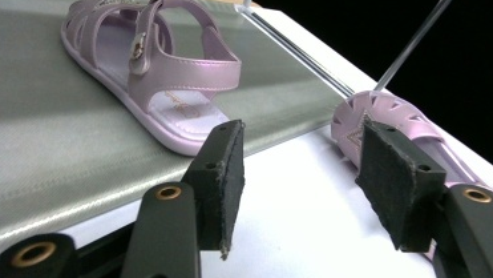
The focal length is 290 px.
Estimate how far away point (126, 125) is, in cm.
18.4
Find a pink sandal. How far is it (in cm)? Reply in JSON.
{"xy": [116, 33], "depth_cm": 23.2}
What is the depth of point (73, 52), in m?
0.200
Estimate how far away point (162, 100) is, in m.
0.190
